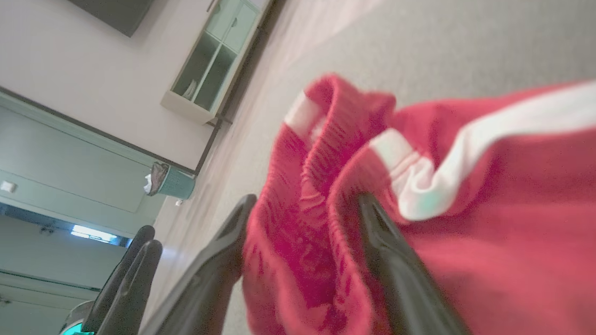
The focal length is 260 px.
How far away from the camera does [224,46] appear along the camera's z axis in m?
2.115

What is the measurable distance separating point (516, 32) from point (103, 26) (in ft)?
8.414

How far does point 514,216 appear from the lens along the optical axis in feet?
0.331

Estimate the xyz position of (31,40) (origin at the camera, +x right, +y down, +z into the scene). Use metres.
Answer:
(-1.794, -0.860, 1.745)

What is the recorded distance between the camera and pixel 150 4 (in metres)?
2.066

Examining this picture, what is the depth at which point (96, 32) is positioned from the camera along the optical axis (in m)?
1.926

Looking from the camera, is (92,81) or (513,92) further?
(92,81)

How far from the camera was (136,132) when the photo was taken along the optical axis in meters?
2.087

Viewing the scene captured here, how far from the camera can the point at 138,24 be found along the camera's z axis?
201.5 centimetres

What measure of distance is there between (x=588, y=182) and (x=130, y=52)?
2553 millimetres

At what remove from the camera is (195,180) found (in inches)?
90.26

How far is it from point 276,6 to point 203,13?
28.53 inches

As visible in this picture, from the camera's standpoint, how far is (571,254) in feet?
0.278

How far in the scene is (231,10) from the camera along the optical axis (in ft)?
7.002

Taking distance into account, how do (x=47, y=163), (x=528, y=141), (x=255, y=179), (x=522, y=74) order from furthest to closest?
(x=47, y=163) > (x=255, y=179) > (x=522, y=74) > (x=528, y=141)

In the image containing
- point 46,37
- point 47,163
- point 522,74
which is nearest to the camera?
point 522,74

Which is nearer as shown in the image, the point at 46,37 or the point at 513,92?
the point at 513,92

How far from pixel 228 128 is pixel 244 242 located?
85.13 inches

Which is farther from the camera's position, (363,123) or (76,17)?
(76,17)

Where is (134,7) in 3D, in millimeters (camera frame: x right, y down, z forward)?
(-1216, -1191, 1991)

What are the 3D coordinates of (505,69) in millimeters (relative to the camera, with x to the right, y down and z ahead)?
(110, -52, 137)

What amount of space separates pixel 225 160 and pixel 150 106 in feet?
2.714

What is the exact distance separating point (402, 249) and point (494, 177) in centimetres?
5.9
